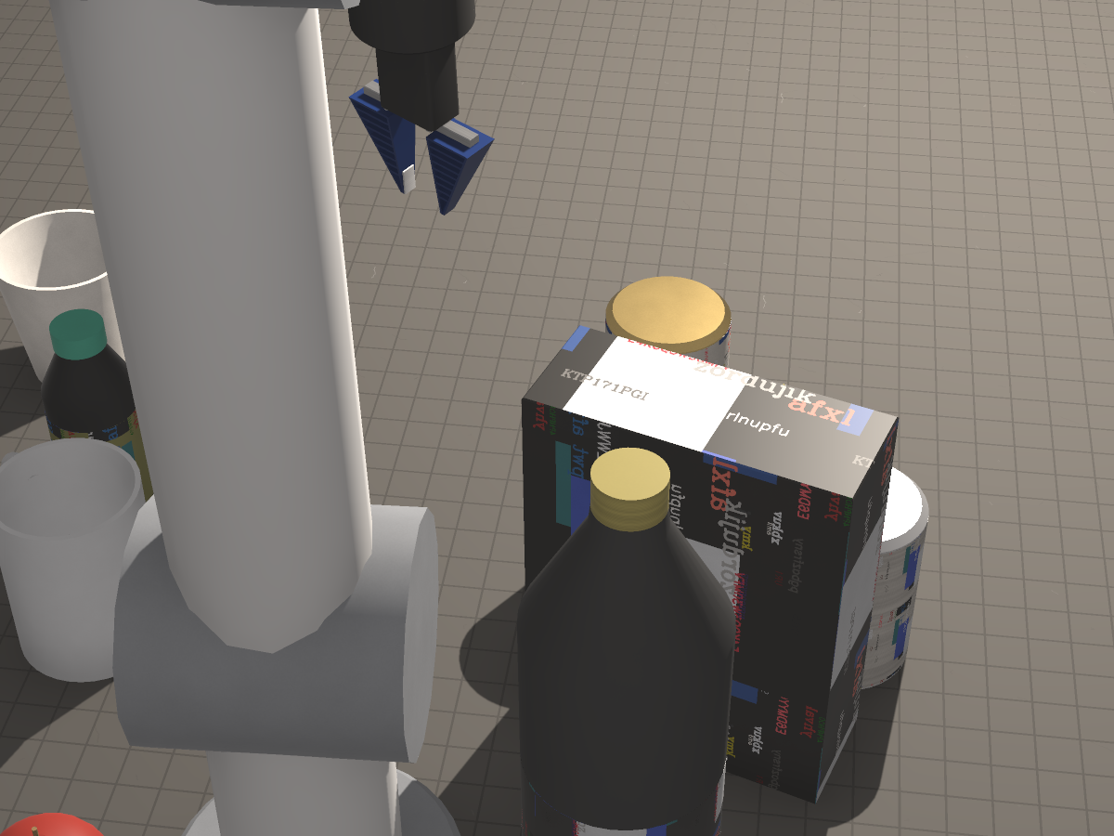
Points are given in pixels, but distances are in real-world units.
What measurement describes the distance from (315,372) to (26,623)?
43.1cm

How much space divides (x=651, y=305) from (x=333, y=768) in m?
0.412

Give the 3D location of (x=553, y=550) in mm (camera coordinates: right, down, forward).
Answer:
(-2, 66, 987)

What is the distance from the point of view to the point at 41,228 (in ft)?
4.168

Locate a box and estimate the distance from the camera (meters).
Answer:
[746,514], 0.912 meters

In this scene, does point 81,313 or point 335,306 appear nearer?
point 335,306

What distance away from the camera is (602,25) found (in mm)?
1644

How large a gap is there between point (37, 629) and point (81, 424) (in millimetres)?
122

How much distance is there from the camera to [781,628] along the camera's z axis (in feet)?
3.107

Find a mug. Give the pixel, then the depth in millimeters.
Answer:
(71, 568), 1026 millimeters

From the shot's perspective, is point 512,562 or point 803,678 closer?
point 803,678

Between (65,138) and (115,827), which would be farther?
(65,138)

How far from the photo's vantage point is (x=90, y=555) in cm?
102.5

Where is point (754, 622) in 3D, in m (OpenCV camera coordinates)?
(0.095, 0.099, 0.953)

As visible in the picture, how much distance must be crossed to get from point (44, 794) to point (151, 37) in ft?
1.798

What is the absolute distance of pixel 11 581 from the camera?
1.047 meters

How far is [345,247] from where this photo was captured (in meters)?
1.398

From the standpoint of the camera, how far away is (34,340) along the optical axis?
4.079 ft

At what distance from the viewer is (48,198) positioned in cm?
144.8
